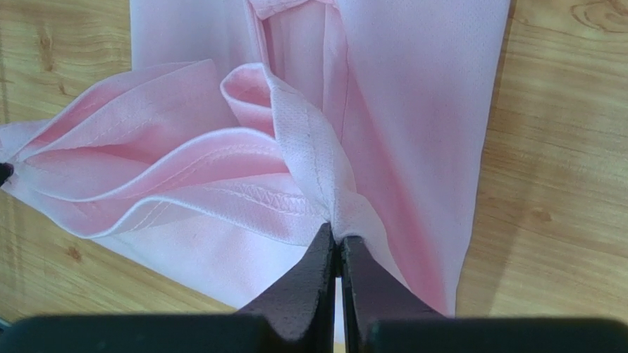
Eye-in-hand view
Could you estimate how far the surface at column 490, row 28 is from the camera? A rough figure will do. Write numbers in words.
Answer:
two hundred eleven millimetres
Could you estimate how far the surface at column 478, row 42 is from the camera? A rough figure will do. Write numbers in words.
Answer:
two hundred fifteen millimetres
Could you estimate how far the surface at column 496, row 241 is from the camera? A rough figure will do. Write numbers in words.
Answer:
two hundred thirty-five millimetres
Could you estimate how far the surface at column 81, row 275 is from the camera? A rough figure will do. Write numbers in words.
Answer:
four hundred nine millimetres
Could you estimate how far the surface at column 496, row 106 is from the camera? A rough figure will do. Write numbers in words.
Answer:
two hundred nineteen millimetres
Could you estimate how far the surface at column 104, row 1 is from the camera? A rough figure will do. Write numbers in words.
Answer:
three hundred twenty-one millimetres
